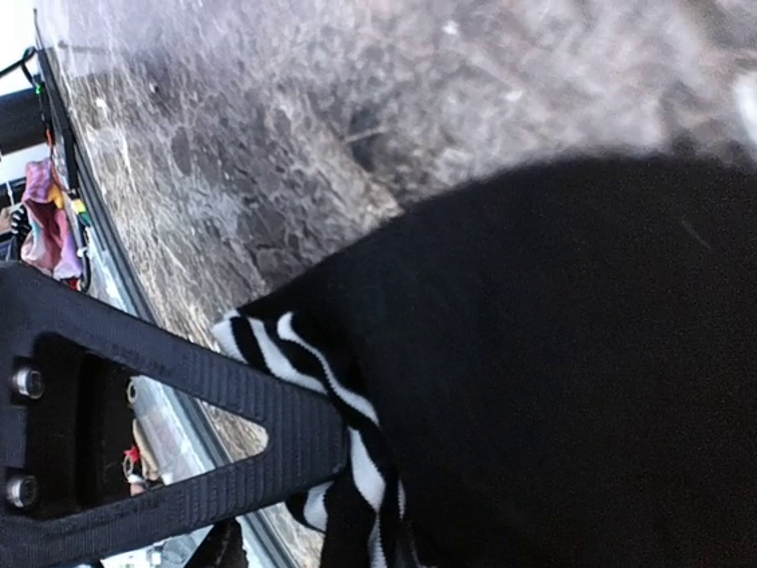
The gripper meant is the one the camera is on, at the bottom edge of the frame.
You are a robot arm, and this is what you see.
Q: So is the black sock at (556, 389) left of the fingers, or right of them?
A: Right.
